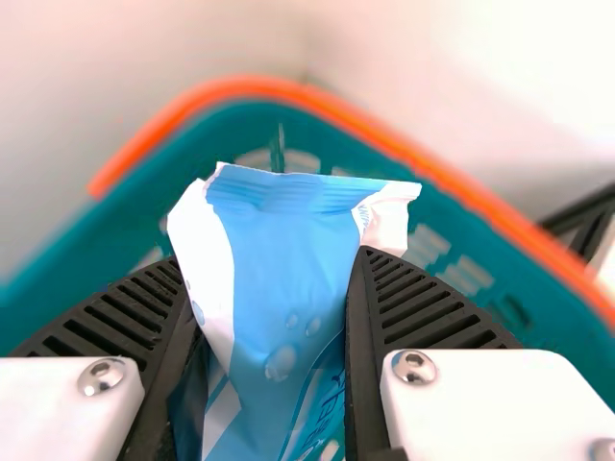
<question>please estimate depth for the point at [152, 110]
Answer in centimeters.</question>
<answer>Depth: 27.1 cm.</answer>
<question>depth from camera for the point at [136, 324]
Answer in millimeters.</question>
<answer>85 mm, roughly.</answer>
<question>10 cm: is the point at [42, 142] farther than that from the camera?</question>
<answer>yes</answer>
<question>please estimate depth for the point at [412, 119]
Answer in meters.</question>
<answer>About 0.382 m from the camera.</answer>
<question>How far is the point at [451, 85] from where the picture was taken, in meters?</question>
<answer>0.324 m from the camera.</answer>
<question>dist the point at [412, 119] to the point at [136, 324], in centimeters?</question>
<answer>My estimate is 35.6 cm.</answer>
